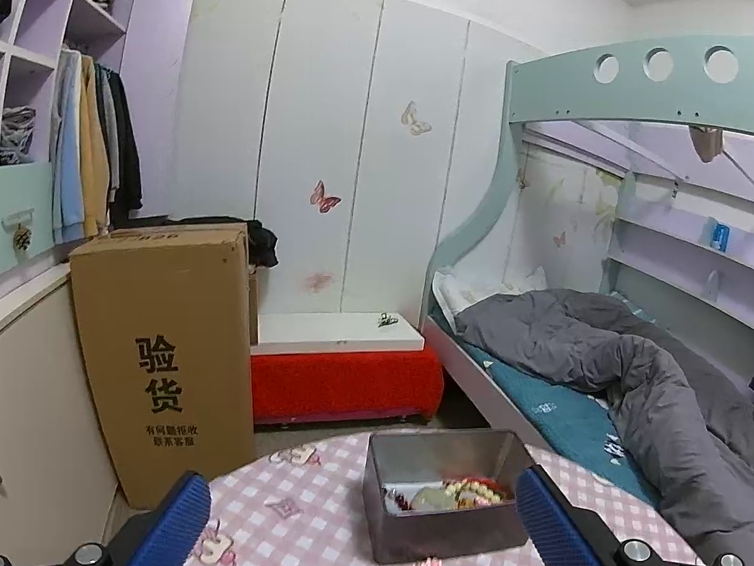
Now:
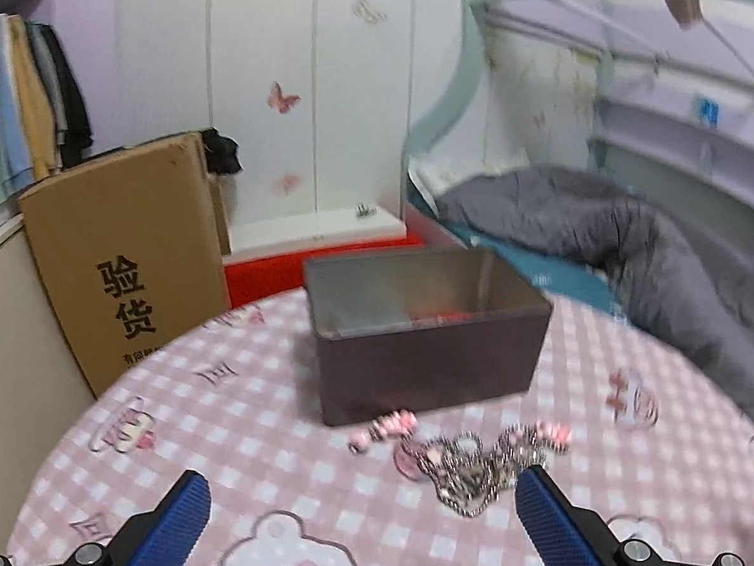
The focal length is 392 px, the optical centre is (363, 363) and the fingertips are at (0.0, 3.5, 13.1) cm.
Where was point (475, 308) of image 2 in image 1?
[492, 473]
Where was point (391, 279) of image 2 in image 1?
[432, 448]
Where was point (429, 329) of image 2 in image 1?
[460, 510]
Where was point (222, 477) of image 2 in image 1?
out of view
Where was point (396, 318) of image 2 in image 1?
[431, 477]
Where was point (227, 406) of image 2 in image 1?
[295, 539]
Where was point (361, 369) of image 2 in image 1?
[411, 533]
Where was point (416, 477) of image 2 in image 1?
out of view
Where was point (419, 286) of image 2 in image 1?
[451, 452]
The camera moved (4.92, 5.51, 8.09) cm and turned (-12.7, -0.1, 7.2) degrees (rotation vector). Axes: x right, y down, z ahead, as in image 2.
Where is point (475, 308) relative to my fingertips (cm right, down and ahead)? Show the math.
In image 1: (492, 473)
Lens distortion: too large to triangulate
Depth by eye ≈ 31.2 cm
Right of the camera ≈ 9.2 cm
Down from the camera ≈ -4.6 cm
From the fingertips = (right, down, depth) - fingertips = (9.2, -4.6, 31.2) - (0.0, 3.5, 13.1) = (9.2, -8.1, 18.1) cm
Would closing now pinch that exact spot? no
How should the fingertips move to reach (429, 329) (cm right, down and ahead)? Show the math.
In image 1: (460, 510)
Lens distortion: too large to triangulate
Depth by eye ≈ 20.2 cm
Right of the camera = (x - centre x) × depth / focal length = (429 - 363) × 20.2 / 392 = 3.4 cm
Down from the camera = (y - centre y) × depth / focal length = (329 - 363) × 20.2 / 392 = -1.8 cm
From the fingertips = (right, down, depth) - fingertips = (3.4, -1.8, 20.2) - (0.0, 3.5, 13.1) = (3.4, -5.3, 7.1) cm
Would closing now pinch that exact spot? no
